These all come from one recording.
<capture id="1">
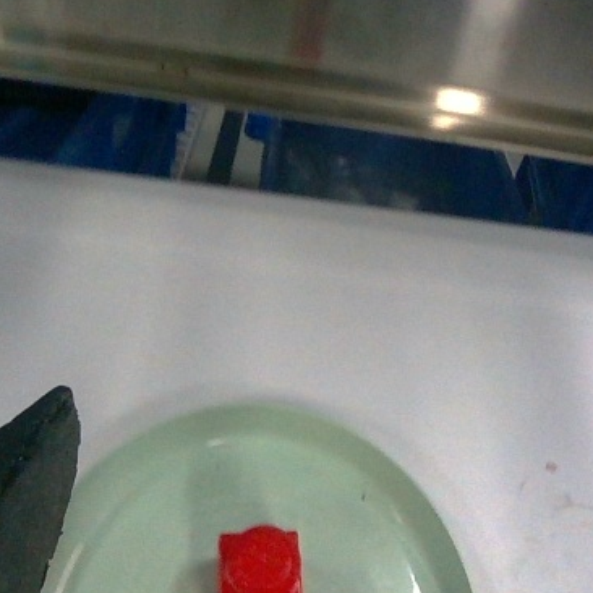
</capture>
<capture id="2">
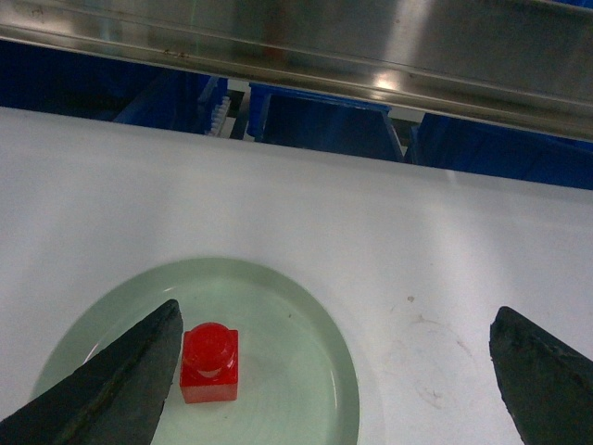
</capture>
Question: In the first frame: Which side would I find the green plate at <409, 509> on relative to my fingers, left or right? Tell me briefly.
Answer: Confirmed: right.

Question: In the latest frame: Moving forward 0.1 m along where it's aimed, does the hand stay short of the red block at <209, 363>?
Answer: no

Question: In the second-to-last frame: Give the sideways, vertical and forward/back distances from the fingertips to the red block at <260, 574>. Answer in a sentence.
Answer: Move 0.021 m to the left, 0.138 m down and 0.067 m forward.

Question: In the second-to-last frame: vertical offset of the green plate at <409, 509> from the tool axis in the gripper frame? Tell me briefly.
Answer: Shift 0.174 m down to line up.

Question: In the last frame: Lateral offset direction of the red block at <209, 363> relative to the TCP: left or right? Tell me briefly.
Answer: Left, I think.

